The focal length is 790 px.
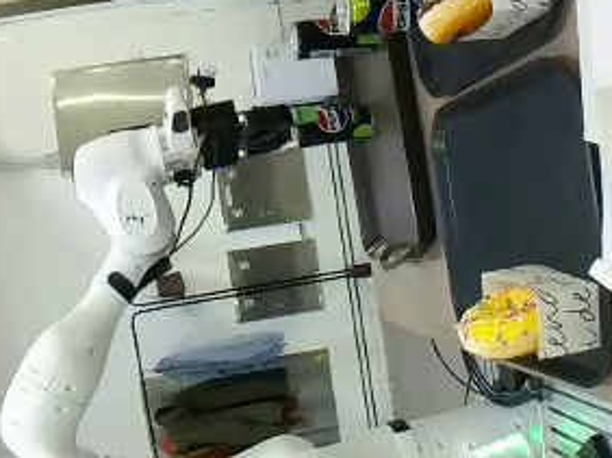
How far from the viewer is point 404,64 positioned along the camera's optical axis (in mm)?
854

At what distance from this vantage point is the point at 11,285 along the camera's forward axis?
3.615m

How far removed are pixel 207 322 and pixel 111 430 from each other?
2.424 ft

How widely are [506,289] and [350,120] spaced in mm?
445

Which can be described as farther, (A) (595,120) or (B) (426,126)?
(B) (426,126)

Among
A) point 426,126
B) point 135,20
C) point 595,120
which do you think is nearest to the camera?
point 595,120

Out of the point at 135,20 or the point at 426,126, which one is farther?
the point at 135,20

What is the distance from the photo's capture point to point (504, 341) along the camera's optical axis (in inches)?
22.69

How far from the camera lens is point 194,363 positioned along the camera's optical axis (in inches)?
147.58

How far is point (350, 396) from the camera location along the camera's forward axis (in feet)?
12.632

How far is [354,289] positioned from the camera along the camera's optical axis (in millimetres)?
3784

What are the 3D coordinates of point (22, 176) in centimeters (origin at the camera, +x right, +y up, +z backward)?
(-133.3, 25.6, -357.4)

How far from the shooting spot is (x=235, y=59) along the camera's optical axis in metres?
3.620

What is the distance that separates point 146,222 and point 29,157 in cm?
282.1

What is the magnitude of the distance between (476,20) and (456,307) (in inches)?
13.76

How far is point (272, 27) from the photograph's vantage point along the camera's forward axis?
11.891 feet

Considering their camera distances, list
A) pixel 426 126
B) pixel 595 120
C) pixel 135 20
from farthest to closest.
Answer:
pixel 135 20
pixel 426 126
pixel 595 120

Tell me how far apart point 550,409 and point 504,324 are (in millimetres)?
629

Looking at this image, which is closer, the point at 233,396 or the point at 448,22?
the point at 448,22

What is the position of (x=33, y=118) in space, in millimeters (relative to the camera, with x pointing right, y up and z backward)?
(-1275, 530, -3552)

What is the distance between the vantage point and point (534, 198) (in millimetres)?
618

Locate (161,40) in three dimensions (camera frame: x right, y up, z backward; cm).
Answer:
(-66.8, 88.2, -357.8)

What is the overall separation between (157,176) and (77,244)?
9.134 ft
